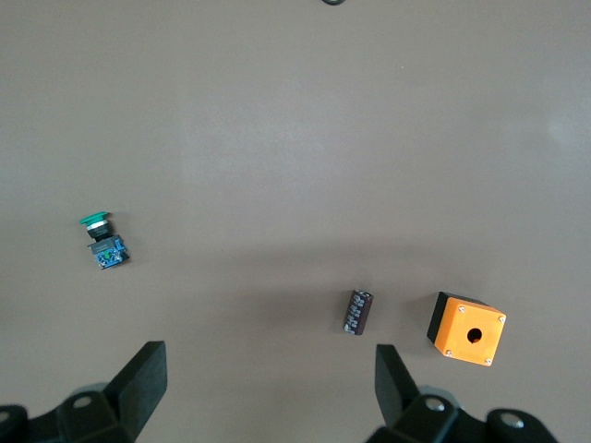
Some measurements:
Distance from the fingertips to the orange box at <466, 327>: 420 mm.
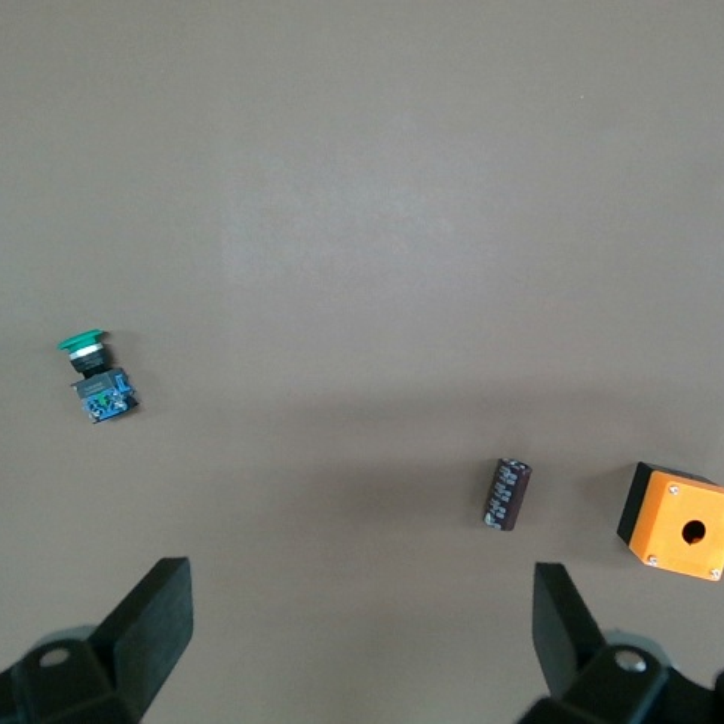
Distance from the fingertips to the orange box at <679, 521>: 426 mm.
